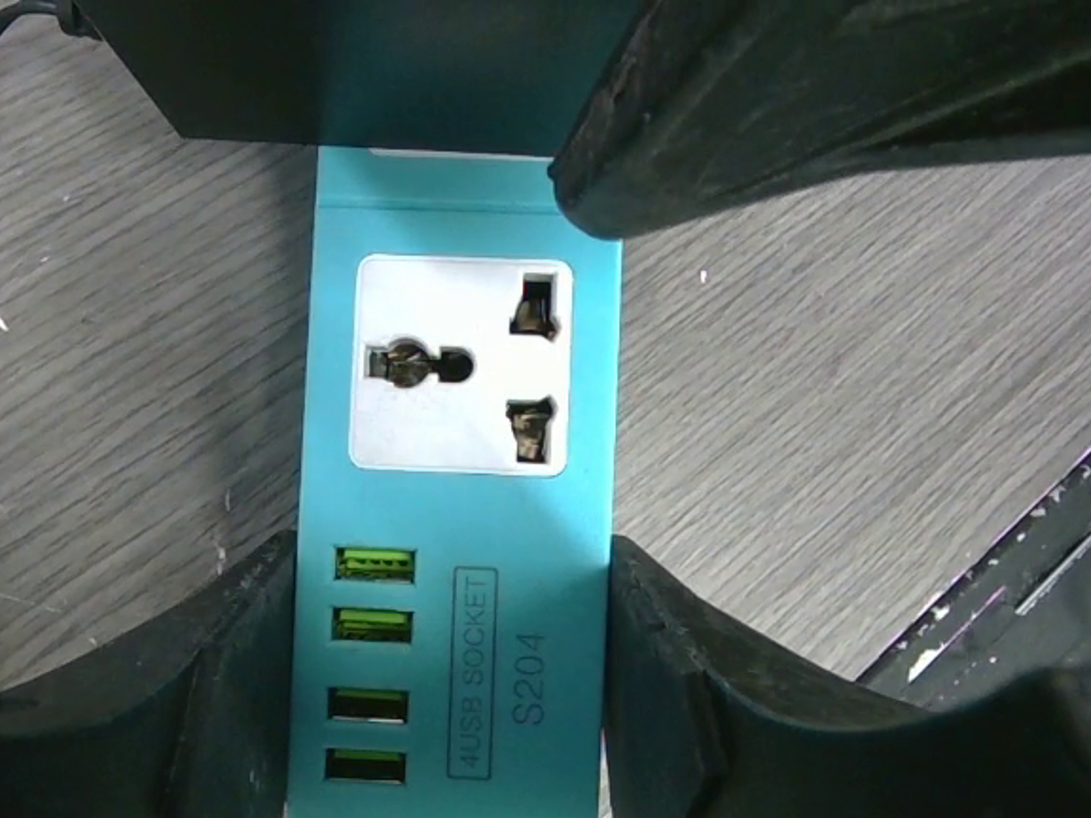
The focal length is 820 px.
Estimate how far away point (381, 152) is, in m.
0.13
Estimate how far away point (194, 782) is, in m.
0.09
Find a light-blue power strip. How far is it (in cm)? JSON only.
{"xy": [449, 553], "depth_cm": 12.5}
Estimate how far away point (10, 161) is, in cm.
14.0
